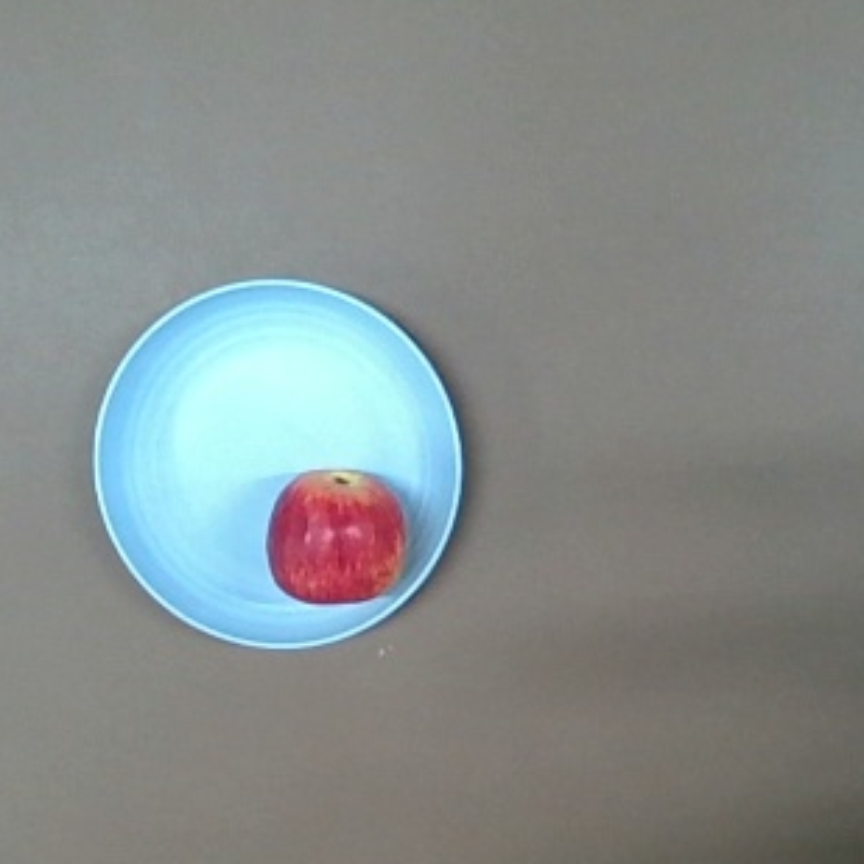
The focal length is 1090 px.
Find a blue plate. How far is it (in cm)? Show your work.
Position in the image: (227, 406)
Edge pixels: (93, 465), (462, 465)
Size in the image = 462 - 93 = 369 px
True size: about 20.1 cm
Depth = focal length * true size / size in the image = 1090 * 20.1 / 369 = 59.4 cm
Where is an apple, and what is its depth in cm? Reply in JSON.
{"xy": [339, 538], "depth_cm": 54.8}
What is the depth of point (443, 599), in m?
0.618
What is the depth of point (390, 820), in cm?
64.7
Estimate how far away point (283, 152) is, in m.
0.573
